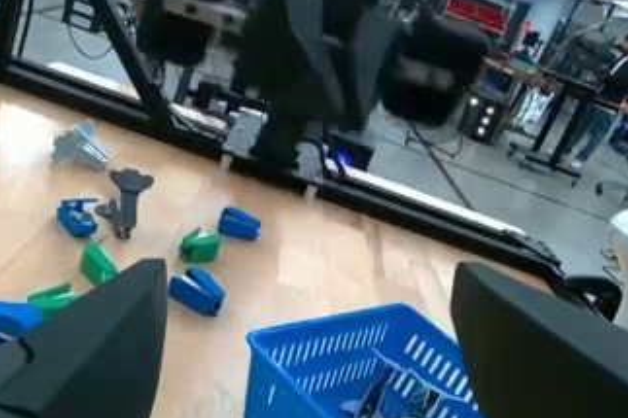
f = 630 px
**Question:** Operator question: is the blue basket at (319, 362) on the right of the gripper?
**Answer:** yes

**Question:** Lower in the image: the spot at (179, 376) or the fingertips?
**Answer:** the spot at (179, 376)

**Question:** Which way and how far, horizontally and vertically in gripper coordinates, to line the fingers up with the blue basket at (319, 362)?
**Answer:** right: 2.7 cm and down: 18.3 cm

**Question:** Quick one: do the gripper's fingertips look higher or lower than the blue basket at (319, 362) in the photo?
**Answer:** higher

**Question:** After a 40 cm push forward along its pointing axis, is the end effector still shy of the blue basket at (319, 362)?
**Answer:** no

